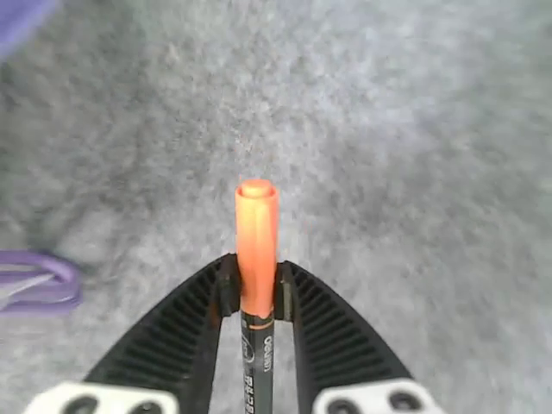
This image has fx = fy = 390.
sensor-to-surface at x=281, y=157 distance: 16.1 cm.
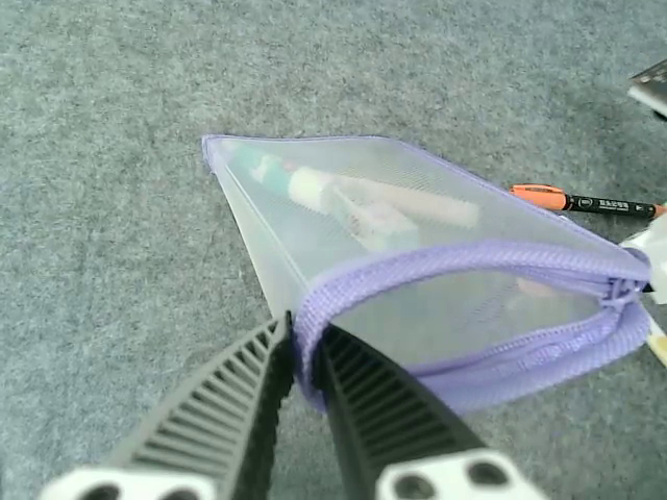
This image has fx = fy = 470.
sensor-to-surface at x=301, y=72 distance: 32.2 cm.
